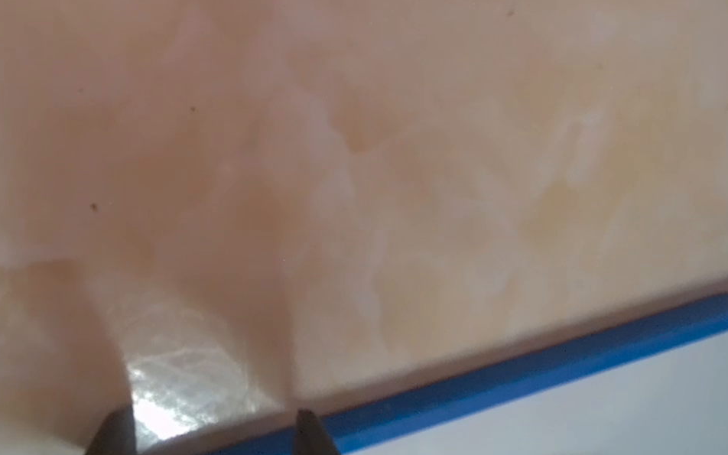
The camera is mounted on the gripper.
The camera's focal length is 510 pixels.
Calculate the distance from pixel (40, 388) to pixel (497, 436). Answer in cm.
9.6 centimetres

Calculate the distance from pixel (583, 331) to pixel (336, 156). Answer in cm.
7.2 centimetres

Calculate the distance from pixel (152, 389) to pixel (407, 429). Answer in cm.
5.3 centimetres

